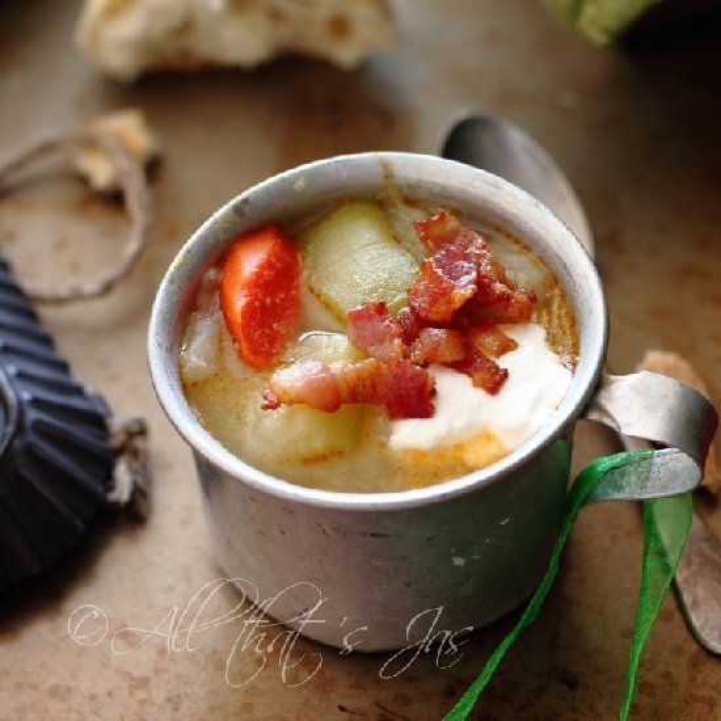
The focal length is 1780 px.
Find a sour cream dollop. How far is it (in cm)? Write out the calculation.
Position in the image: (488, 409)
Opposite edges: (392, 447), (563, 365)
Size in pixels = √((563 − 392)² + (447 − 365)²) = 190 px
Actual size ≈ 3.7 cm
Depth = focal length × actual size / size in pixels = 1780 × 3.7 / 190 = 34.7 cm
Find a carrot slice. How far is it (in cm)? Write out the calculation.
Position in the image: (261, 294)
Opposite edges: (258, 369), (264, 226)
Size in pixels = √((264 − 258)² + (369 − 226)²) = 143 px
Actual size ≈ 2.9 cm
Depth = focal length × actual size / size in pixels = 1780 × 2.9 / 143 = 36.1 cm
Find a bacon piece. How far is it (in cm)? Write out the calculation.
Position in the image: (354, 387)
Opposite edges: (266, 384), (434, 388)
Size in pixels = √((434 − 266)² + (388 − 384)²) = 168 px
Actual size ≈ 3.2 cm
Depth = focal length × actual size / size in pixels = 1780 × 3.2 / 168 = 33.9 cm
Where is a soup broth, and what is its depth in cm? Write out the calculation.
Position in the image: (321, 336)
Opposite edges: (184, 379), (577, 344)
Size in pixels = √((577 − 184)² + (379 − 344)²) = 395 px
Actual size ≈ 7.9 cm
Depth = focal length × actual size / size in pixels = 1780 × 7.9 / 395 = 35.6 cm
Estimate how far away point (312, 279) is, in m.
0.371
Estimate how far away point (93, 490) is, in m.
0.398
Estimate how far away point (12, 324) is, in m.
0.418
